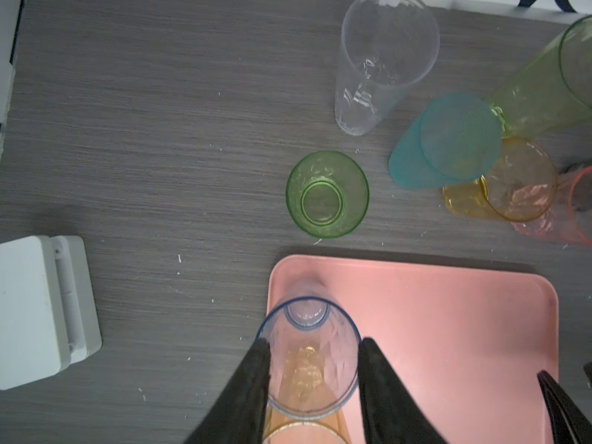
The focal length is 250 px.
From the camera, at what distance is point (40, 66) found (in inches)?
13.87

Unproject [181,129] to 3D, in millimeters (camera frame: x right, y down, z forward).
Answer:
(-154, -119, 345)

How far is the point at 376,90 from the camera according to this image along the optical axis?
0.208 metres

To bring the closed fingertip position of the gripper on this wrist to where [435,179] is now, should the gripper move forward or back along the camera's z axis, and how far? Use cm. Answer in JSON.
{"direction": "forward", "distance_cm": 14.1}

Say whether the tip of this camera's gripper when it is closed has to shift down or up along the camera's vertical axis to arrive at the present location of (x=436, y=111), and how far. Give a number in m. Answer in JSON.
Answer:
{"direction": "up", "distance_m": 0.145}

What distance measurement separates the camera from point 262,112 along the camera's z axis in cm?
34.3

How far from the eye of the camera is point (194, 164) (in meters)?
0.343

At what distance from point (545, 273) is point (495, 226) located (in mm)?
92

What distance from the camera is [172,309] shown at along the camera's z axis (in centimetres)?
33.8

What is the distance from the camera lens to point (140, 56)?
34.9cm

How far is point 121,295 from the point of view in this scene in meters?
0.341

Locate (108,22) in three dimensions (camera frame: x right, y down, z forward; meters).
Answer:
(-0.259, -0.259, 0.352)

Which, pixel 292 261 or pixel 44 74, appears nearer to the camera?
pixel 292 261

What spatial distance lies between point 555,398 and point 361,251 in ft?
0.724

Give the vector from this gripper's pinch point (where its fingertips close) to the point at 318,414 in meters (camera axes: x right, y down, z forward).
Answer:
(0.011, 0.085, 0.092)

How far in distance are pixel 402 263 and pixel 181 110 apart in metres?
0.359

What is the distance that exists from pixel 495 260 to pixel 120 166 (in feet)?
1.720

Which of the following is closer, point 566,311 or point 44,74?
point 566,311

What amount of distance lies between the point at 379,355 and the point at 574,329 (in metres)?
0.443

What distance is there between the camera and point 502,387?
12.61 inches

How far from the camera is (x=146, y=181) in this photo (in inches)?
13.53

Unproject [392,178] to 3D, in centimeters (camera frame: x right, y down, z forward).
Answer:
(13.6, -5.7, 33.6)

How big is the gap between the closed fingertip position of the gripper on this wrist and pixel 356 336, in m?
0.107

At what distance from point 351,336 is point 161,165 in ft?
1.018

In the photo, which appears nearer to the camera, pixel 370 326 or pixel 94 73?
pixel 370 326
